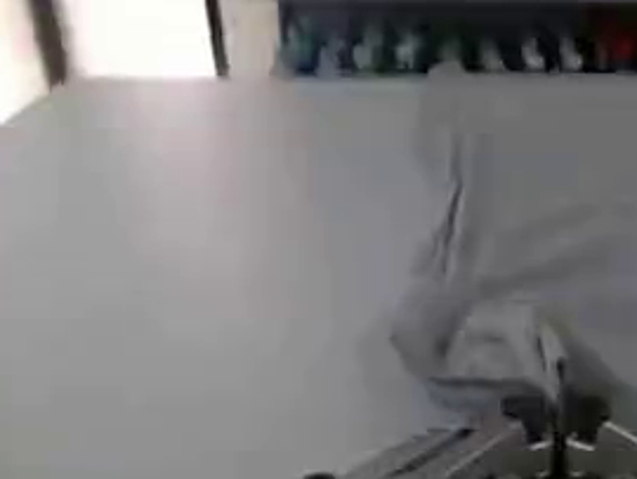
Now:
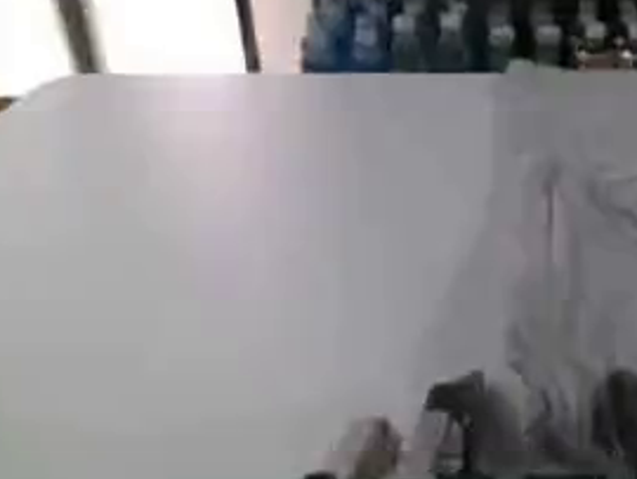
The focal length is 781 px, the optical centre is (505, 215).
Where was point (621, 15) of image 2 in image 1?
[560, 49]
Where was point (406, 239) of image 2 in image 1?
[345, 179]
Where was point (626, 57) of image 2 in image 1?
hidden
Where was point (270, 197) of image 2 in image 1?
[245, 154]
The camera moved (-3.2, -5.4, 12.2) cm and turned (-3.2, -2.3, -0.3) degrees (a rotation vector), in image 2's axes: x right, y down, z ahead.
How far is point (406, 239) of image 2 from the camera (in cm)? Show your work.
Same point in image 1: (345, 179)
Lens distortion: small
With the camera's turn undone = (345, 179) rotated by (3.2, 2.3, 0.3) degrees = (377, 135)
Parallax in y = 135 - 239 = -104 px
Pixels from centre = 135 - 215 = -80 px
Depth = (focal length × move down - pixels from centre × move ahead) / parallax = (781 × (-5.4) - (-80) × 12.2) / (-104) = (-4217.4 - (-976)) / (-104) = -3241.4 / (-104) = 31.2 cm
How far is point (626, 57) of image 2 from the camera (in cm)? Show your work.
Same point in image 1: hidden, so can't triangulate
Depth ≈ 121.3 cm
